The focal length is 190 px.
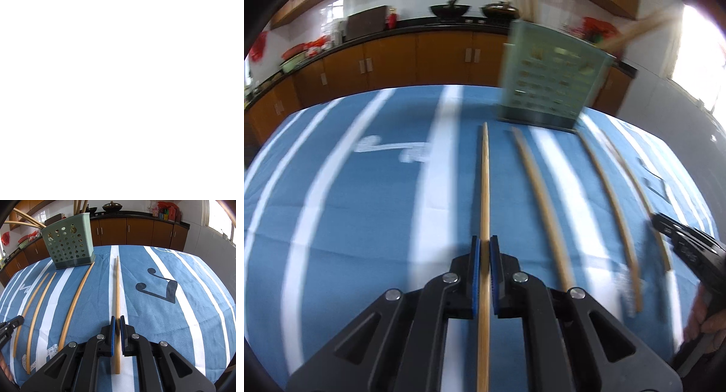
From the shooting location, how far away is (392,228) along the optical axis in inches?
5.10

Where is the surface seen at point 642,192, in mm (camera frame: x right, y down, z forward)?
(234, -6, 198)

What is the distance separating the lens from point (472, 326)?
0.314 ft

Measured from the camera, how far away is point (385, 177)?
0.159 meters

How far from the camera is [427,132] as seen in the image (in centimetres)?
20.8

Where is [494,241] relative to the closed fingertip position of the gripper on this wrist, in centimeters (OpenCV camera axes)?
(0.7, -0.8, -2.2)

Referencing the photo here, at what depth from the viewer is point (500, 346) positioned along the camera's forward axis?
89 millimetres

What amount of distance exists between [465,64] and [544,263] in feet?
4.418

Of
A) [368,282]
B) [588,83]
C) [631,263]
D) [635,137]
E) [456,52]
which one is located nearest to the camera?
[368,282]

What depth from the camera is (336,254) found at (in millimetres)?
106

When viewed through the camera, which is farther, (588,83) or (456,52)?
(456,52)

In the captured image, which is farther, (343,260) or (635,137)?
(635,137)

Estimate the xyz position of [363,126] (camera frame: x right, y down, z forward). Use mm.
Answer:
(-171, -100, 209)

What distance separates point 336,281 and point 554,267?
16.7 cm

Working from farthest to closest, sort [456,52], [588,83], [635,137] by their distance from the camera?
[456,52] → [635,137] → [588,83]

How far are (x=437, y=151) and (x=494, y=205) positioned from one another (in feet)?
0.281

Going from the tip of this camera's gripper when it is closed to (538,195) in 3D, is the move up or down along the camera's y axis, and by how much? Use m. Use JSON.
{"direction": "up", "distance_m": 0.036}

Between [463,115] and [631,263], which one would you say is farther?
[463,115]

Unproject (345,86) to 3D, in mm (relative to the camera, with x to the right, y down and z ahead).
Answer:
(-1058, -840, 916)

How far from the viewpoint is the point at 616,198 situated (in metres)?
0.180

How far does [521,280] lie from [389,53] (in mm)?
1427

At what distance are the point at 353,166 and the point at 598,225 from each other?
0.261 meters

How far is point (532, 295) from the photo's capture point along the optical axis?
6.3 cm

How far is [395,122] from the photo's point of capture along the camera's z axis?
0.714ft

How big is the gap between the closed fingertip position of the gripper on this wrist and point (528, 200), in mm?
60

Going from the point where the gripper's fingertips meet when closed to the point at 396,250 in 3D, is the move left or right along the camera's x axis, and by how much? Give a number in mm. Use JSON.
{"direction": "left", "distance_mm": 63}

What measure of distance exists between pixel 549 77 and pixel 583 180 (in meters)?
0.136
